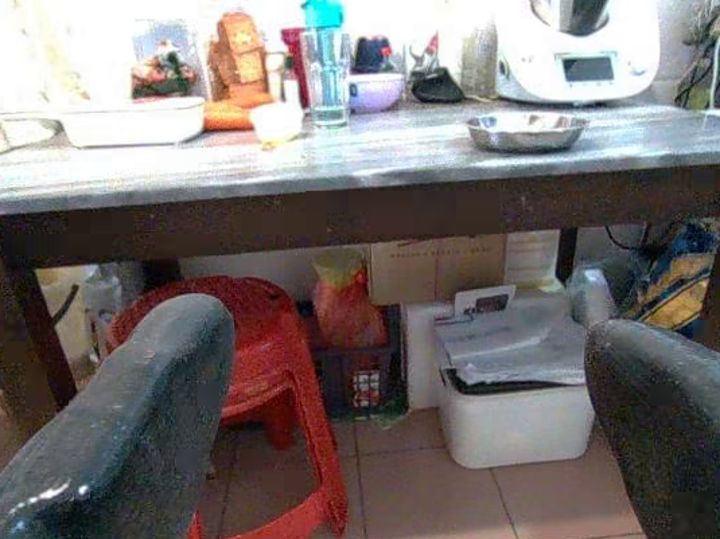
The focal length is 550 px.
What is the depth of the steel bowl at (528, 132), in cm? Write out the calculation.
Actual size ≈ 13.2 cm
Edge pixels: (470, 132), (580, 132)
Size in pixels = 580 − 470 = 110 px
Depth = focal length × actual size ÷ size in pixels = 550 × 13.2 ÷ 110 = 66.0 cm
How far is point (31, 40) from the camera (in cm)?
108.8
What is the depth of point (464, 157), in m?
0.662
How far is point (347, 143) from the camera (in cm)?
79.2
